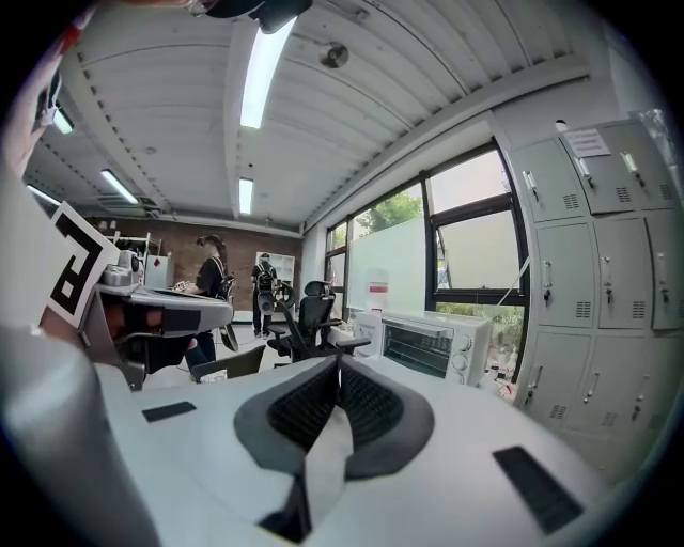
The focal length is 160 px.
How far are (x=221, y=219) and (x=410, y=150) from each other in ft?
13.171

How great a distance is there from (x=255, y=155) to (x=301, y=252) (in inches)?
110.29

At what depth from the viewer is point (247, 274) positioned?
11.961ft

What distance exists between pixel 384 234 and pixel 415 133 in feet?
4.520

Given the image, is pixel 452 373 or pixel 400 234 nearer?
pixel 452 373

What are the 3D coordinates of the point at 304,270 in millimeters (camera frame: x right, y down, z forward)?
(-994, -154, 4197)

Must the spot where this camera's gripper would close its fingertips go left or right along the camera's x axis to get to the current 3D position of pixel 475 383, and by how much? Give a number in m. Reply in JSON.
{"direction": "right", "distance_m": 0.489}

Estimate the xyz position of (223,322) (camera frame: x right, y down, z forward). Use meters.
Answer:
(-0.130, 0.050, 0.151)

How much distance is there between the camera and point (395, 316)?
66.5cm

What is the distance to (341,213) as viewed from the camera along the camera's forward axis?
3.056 m

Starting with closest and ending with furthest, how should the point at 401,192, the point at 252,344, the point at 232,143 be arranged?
the point at 232,143
the point at 401,192
the point at 252,344

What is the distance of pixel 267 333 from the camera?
2.968 metres

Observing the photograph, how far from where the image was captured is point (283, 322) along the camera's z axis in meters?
3.790

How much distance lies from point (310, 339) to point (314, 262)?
2343mm

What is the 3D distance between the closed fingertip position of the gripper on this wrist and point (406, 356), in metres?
0.676

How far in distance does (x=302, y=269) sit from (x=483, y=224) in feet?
12.847

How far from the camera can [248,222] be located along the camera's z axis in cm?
362.5

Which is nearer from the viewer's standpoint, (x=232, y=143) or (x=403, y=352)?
(x=403, y=352)

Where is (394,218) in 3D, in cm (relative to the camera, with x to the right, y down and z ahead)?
(75.7, -82.8, 215.7)

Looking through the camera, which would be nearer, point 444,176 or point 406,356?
point 406,356

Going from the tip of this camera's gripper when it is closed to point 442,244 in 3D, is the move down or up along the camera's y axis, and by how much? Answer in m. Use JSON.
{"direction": "up", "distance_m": 0.415}

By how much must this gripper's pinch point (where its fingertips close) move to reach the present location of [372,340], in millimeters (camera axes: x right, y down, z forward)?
(307, 567, 1390)

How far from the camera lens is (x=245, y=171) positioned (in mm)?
2065

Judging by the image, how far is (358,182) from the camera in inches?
87.64

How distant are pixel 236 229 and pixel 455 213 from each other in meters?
4.350

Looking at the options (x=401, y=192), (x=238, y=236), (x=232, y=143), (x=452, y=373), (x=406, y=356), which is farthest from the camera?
(x=238, y=236)

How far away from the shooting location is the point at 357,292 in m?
2.758
